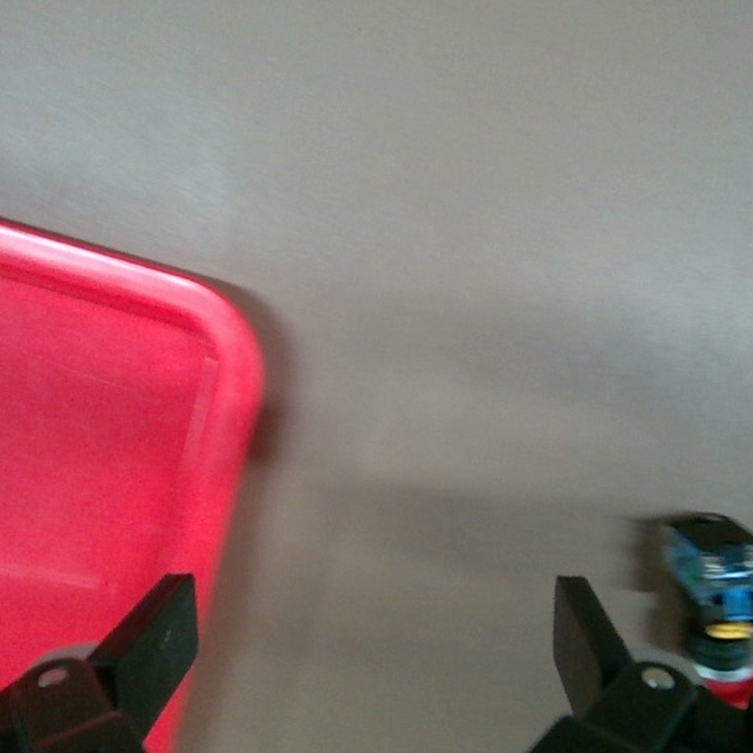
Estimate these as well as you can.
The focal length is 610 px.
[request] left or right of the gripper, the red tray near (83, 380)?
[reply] Left.
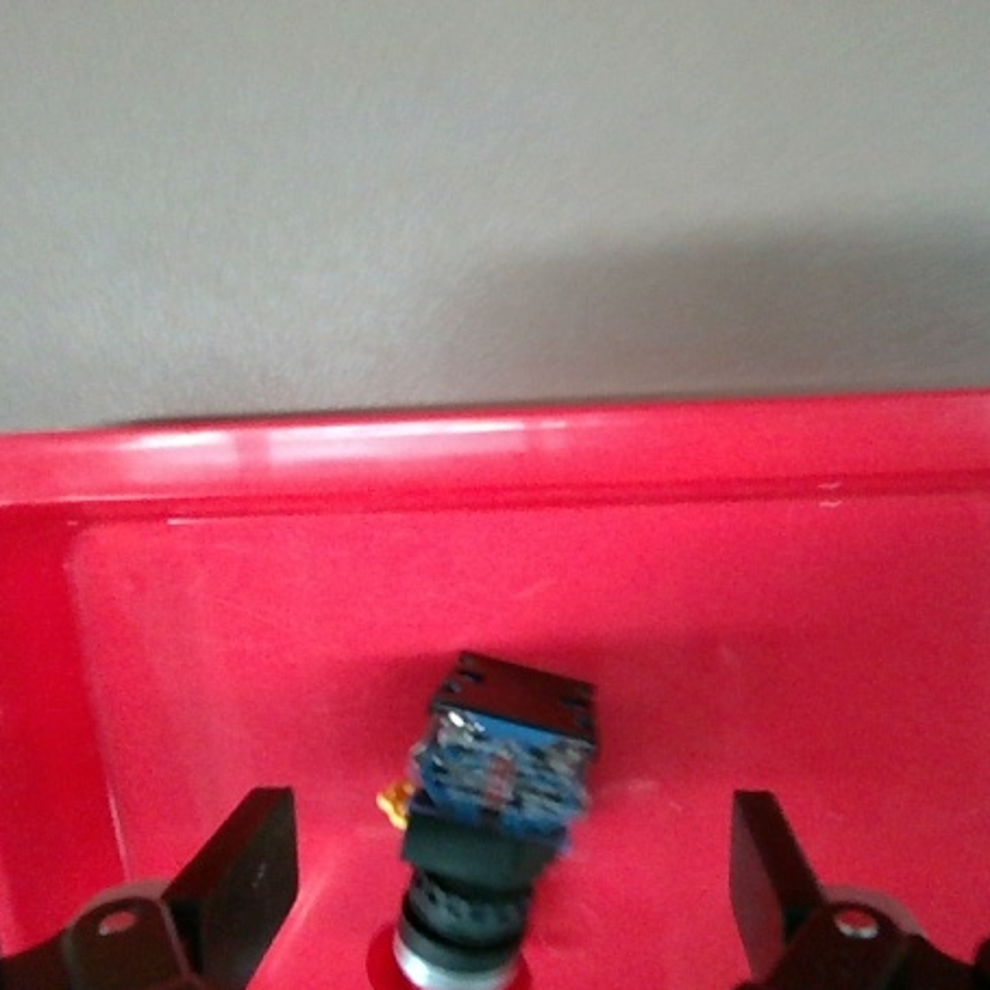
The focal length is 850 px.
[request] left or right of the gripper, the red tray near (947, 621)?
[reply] Right.
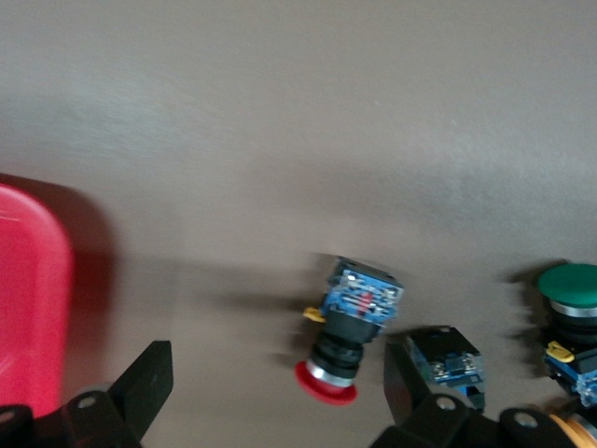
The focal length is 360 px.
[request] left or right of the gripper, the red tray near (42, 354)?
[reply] Left.
